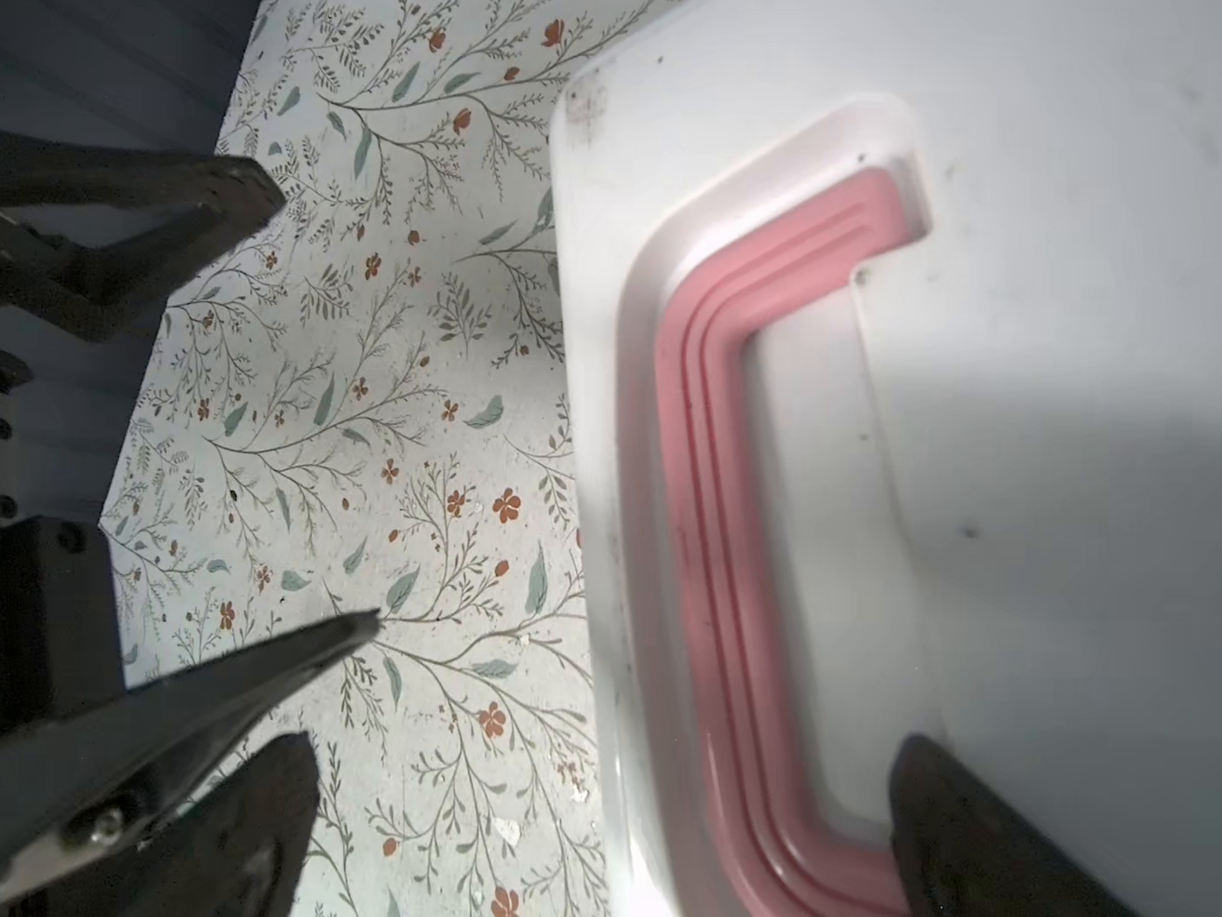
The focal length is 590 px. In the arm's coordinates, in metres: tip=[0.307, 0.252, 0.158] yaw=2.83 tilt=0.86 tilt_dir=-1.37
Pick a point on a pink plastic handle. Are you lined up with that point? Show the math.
Pink plastic handle: at (817, 889)
Going straight down, the gripper lands at: (646, 744)
Gap right in the image ≈ 0.027 m
Gap up in the image ≈ -0.020 m
Image right, in the arm's axes = (cos(yaw), sin(yaw)) = (cos(2.83), sin(2.83)) = (-0.952, 0.307)
Image up, in the arm's axes = (-sin(yaw), cos(yaw)) = (-0.307, -0.952)
Move = gap right * image right + gap up * image up = 0.027 * (-0.952, 0.307) + (-0.020) * (-0.307, -0.952) = (-0.020, 0.027) m
New position = tip + move = (0.307, 0.252) + (-0.020, 0.027) = (0.287, 0.279) m
Distance to move = sqrt((-0.020)^2 + 0.027^2) = 0.034 m
Lined up (within 0.02 m)? 0.034 >= 0.02, so no
